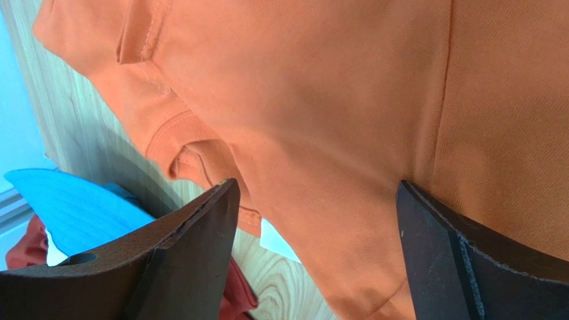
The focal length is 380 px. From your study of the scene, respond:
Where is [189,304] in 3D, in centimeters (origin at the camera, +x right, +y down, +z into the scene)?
(-2.3, 3.6, 9.7)

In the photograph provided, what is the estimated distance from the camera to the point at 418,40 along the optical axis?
0.373ft

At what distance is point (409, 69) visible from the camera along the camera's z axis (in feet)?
0.394

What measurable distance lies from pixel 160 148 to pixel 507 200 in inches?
7.78

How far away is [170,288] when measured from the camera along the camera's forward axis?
8.5cm

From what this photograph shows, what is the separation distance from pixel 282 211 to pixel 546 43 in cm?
13.3

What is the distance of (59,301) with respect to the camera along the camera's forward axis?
52mm

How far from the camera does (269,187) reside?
0.616 feet

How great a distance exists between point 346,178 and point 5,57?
1.226 ft

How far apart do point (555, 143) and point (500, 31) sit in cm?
3.6

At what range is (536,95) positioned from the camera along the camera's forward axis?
0.099m

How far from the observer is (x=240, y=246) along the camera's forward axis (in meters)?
0.267

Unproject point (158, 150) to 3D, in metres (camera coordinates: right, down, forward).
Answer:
(-0.079, -0.007, 0.246)

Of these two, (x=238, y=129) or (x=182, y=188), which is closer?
(x=238, y=129)

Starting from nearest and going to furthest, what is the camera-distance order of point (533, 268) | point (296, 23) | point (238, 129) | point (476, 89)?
point (533, 268) < point (476, 89) < point (296, 23) < point (238, 129)

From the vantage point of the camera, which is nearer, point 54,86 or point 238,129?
point 238,129

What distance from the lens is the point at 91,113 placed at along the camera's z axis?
0.326 metres
